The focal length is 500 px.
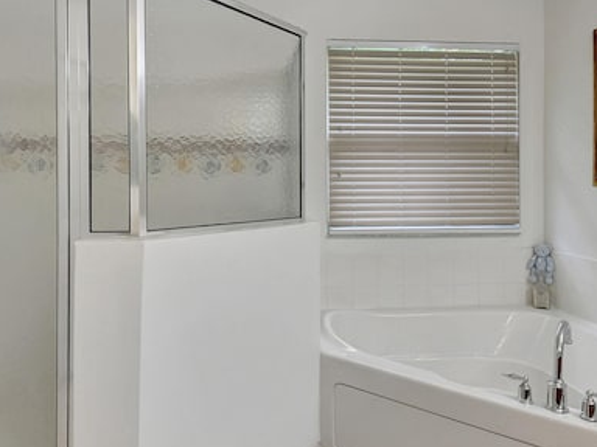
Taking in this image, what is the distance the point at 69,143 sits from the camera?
1.52 meters

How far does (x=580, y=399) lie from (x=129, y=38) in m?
2.32

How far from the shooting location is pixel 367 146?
283 centimetres

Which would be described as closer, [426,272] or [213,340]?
[213,340]

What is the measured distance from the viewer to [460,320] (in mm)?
2721

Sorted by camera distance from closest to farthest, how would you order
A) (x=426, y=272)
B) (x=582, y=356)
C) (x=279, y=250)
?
(x=279, y=250) → (x=582, y=356) → (x=426, y=272)

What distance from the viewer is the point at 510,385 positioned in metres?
2.57

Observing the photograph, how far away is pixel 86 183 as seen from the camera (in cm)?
151

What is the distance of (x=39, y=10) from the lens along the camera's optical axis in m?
1.53

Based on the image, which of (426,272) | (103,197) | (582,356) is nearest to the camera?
(103,197)

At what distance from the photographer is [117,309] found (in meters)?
1.39

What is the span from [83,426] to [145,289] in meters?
0.43

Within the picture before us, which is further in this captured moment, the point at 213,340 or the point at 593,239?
the point at 593,239

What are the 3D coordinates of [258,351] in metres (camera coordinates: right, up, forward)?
(-0.15, -0.48, 1.87)

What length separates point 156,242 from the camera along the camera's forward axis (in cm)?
143

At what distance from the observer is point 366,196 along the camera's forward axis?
9.29 ft

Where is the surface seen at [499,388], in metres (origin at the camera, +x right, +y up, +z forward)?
(1.05, -0.86, 2.58)

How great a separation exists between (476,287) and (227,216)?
67.3 inches

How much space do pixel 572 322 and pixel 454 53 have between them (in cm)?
158

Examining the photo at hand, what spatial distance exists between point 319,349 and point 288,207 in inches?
25.4

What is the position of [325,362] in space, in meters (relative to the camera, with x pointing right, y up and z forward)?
(0.12, -0.61, 2.16)

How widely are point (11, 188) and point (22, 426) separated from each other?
0.75 meters

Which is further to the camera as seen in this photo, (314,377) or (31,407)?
(314,377)
